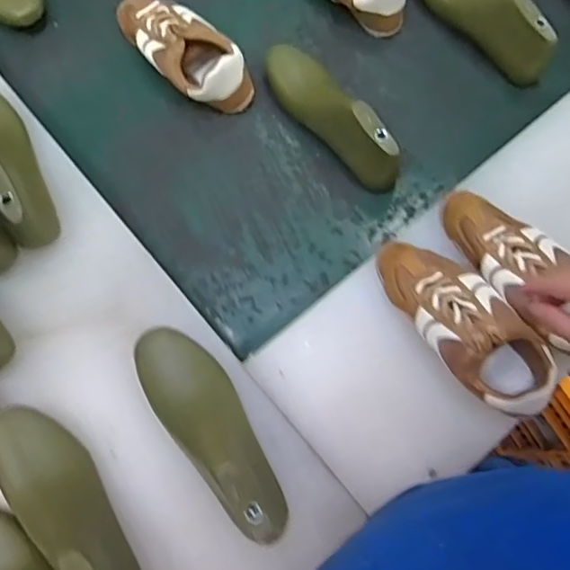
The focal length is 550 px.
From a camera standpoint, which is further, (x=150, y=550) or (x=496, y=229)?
(x=496, y=229)

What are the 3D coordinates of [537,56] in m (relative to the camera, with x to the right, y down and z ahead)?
(0.337, -0.306, 0.730)

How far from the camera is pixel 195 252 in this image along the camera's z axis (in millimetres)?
690

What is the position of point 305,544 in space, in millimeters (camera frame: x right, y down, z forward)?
(21, 266, 560)

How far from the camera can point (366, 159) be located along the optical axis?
0.682 meters

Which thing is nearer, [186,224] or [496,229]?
[496,229]

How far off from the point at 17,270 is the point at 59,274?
47 millimetres

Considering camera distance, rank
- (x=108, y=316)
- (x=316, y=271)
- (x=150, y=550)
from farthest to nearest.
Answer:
(x=316, y=271)
(x=108, y=316)
(x=150, y=550)

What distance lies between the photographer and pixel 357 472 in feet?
1.913

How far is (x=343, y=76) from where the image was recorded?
2.569 feet

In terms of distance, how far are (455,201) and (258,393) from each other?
32.0 centimetres

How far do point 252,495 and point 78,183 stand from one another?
1.379 feet

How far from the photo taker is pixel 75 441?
0.577 m

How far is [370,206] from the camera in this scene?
71.9cm

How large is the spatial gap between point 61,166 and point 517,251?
1.798 feet

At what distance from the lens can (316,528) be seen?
0.564 meters

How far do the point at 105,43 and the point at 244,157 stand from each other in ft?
0.831

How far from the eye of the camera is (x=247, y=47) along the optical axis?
78.9cm

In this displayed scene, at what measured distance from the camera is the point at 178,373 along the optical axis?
1.836ft

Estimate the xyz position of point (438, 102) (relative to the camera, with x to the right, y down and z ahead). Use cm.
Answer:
(21.9, -26.1, 77.9)

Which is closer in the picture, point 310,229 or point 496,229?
point 496,229

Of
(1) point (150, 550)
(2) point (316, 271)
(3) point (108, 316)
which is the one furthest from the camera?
(2) point (316, 271)

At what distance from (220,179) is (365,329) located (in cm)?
27.4
